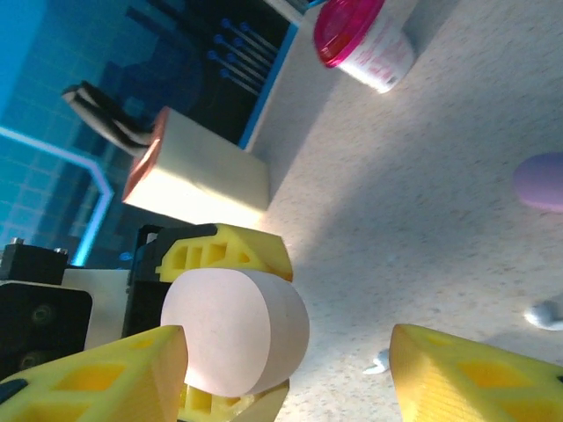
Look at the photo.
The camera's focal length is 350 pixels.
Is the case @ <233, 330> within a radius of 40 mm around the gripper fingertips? Yep
